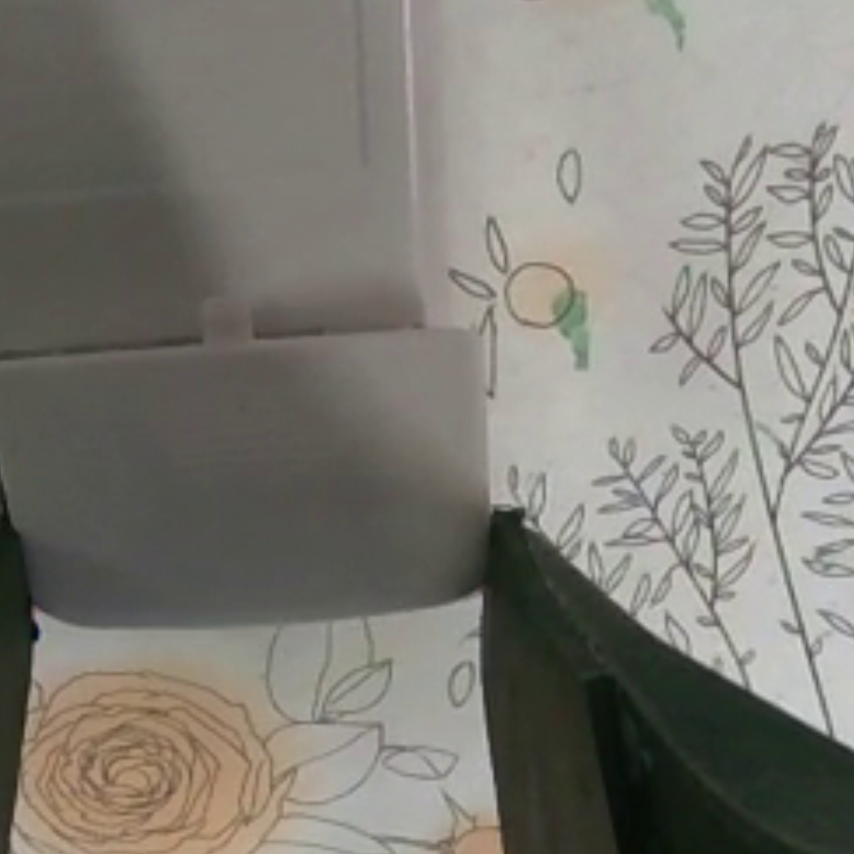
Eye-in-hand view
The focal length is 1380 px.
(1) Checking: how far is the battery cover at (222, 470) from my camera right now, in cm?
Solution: About 14.0 centimetres from the camera.
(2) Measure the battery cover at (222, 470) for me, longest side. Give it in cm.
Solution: About 4.9 centimetres, I think.
